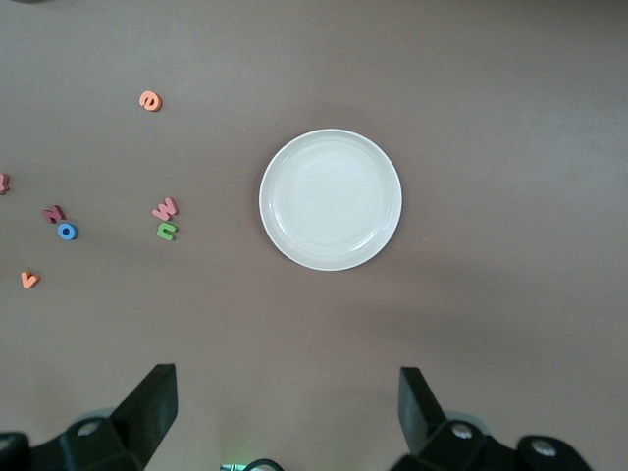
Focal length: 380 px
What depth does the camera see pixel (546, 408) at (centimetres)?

It's 61.4 centimetres away.

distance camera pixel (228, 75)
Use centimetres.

Looks like 51.9 centimetres.

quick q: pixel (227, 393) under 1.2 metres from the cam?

Yes

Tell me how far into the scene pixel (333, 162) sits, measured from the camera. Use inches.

Its depth is about 21.1 inches.

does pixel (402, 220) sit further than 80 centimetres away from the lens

No

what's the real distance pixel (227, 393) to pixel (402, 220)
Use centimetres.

Roughly 40.2 centimetres.

